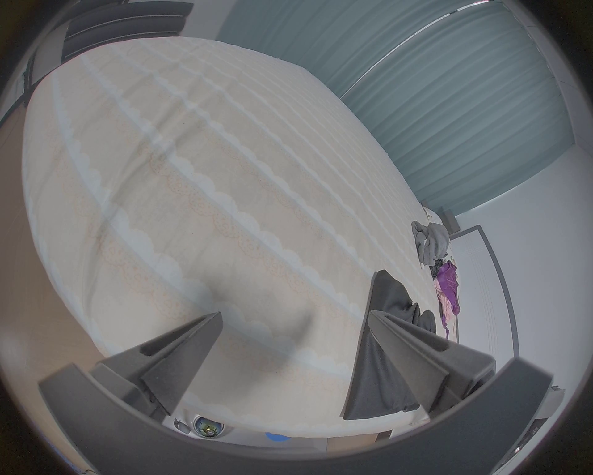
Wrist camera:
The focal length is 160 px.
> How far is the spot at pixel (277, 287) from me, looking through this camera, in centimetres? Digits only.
14.3
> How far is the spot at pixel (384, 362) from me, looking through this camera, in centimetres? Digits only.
17.0
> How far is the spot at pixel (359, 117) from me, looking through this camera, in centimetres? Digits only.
117.4
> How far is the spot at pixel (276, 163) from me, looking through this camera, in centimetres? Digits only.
20.6
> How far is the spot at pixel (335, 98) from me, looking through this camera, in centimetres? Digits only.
81.2
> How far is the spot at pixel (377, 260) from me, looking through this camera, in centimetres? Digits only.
27.7
